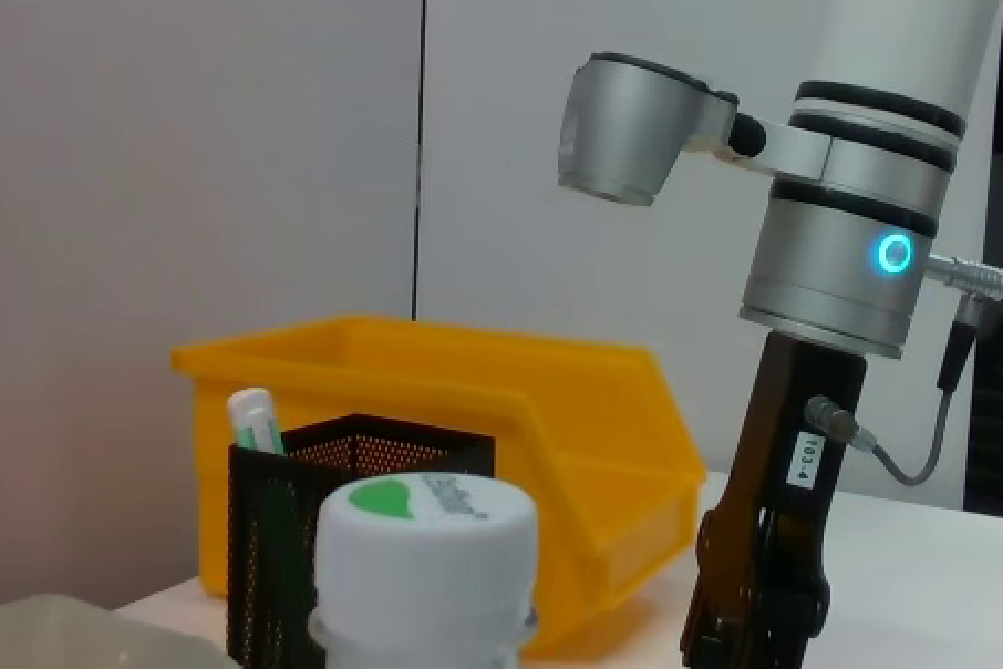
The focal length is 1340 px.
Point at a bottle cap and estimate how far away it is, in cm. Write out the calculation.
Pixel: (428, 557)
Opposite edges: (315, 562), (534, 562)
Span in pixels = 534 - 315 = 219 px
True span: about 3.1 cm
Distance from the camera = focal length * true span / span in pixels = 1340 * 3.1 / 219 = 19.0 cm
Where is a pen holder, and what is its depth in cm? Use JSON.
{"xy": [275, 490], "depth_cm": 47.9}
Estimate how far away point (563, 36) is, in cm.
92.6
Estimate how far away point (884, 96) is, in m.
0.429
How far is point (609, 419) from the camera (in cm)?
68.2
